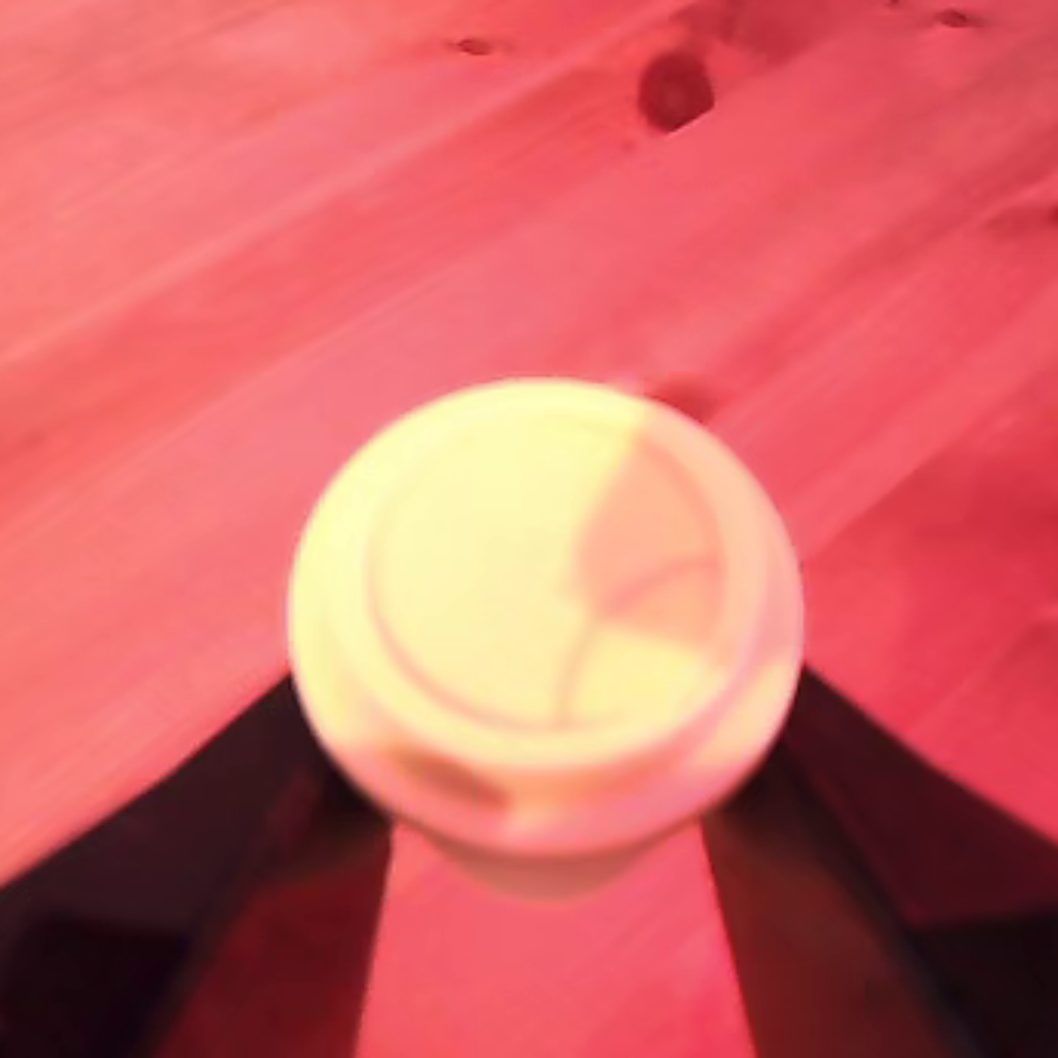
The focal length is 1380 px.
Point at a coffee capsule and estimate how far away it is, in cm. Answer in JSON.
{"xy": [550, 608], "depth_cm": 8.9}
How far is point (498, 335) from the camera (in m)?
0.41
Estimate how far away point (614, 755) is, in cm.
8.2
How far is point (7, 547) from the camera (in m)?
0.36
